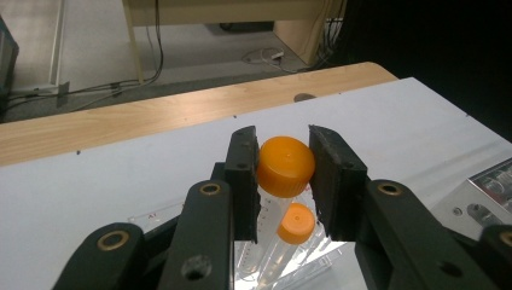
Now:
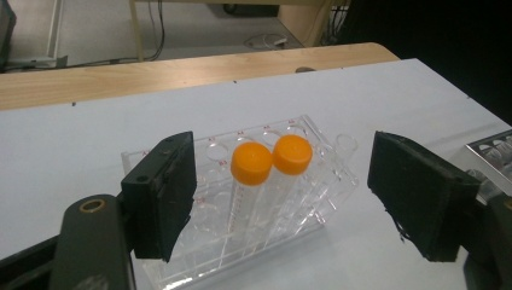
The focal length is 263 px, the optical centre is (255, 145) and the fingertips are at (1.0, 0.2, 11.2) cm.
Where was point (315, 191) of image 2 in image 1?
[319, 243]
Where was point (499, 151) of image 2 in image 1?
[501, 184]
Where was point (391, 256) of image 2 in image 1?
out of view
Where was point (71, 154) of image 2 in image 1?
[78, 207]
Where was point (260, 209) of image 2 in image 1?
[265, 265]
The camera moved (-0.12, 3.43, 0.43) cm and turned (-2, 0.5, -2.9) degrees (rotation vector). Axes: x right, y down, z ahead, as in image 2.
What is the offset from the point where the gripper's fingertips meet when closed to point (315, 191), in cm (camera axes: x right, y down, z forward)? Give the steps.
Match in image 1: (319, 243)
Lens distortion: small
Without the rotation = (319, 243) rotated by (2, -0.5, 2.9) degrees = (311, 235)
Parallax in y = 235 - 191 = 44 px
Pixels from centre = 235 - 145 = 90 px
Depth = (focal length * move down - pixels from centre * move ahead) / parallax = (263 * 3.43 - 90 * 0.43) / 44 = (902.09 - 38.7) / 44 = 863.39 / 44 = 19.6 cm
Right of the camera = (x - centre x) * depth / focal length = (315 - 255) * 19.6 / 263 = 4.5 cm
Down from the camera = (y - centre y) * depth / focal length = (191 - 145) * 19.6 / 263 = 3.4 cm
From the fingertips = (right, down, depth) - fingertips = (4.5, 3.4, 19.6) - (1.0, 0.2, 11.2) = (3.5, 3.2, 8.4) cm
Between the fingers? no
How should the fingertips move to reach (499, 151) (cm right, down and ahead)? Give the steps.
Match in image 1: (501, 184)
Lens distortion: small
Without the rotation = (501, 184) rotated by (2, -0.5, 2.9) degrees = (493, 187)
Parallax in y = 187 - 151 = 36 px
Pixels from centre = 187 - 145 = 42 px
Depth = (focal length * move down - pixels from centre * move ahead) / parallax = (263 * 3.43 - 42 * 0.43) / 36 = (902.09 - 18.06) / 36 = 884.03 / 36 = 24.6 cm
Right of the camera ~ 23.0 cm
Down from the camera ~ 0.6 cm
From the fingertips = (right, down, depth) - fingertips = (23.0, 0.6, 24.6) - (1.0, 0.2, 11.2) = (22.0, 0.4, 13.4) cm
Between the fingers? no
